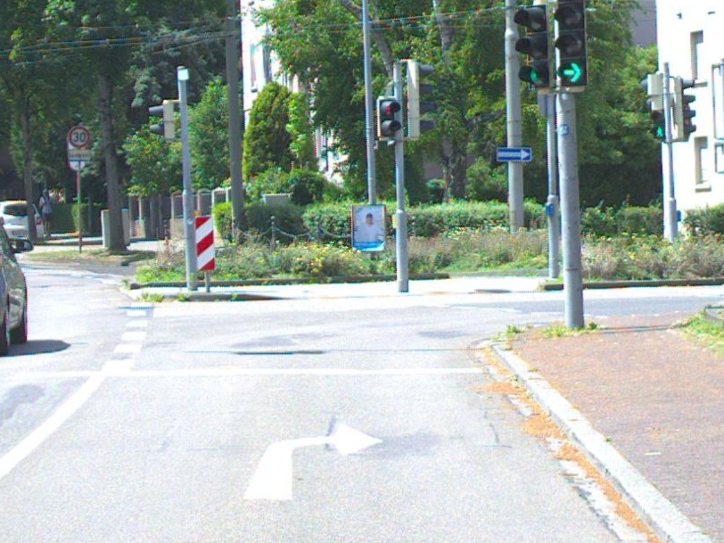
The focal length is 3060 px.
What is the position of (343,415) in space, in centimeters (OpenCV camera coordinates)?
(-12, 98, 2097)

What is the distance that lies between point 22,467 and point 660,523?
4.44 meters

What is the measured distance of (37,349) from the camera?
29.0m

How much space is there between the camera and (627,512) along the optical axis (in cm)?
1487

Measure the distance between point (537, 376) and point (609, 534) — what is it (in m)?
10.9

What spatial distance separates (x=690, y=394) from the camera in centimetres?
2126

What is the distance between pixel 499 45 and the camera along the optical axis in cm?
7414

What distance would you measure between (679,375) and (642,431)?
469 cm

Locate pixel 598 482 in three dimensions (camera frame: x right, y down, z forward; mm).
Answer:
(1248, 1110, 16137)

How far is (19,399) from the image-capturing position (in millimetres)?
23020

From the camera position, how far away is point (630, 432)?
1829cm

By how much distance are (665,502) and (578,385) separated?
7914 mm

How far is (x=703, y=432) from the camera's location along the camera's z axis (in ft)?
59.6

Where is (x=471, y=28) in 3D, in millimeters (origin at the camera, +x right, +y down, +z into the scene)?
(2669, -5879, 74544)

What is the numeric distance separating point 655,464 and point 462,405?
530cm

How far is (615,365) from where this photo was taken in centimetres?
2473

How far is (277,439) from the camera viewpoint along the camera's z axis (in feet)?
63.0

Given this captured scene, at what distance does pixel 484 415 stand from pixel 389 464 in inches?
137
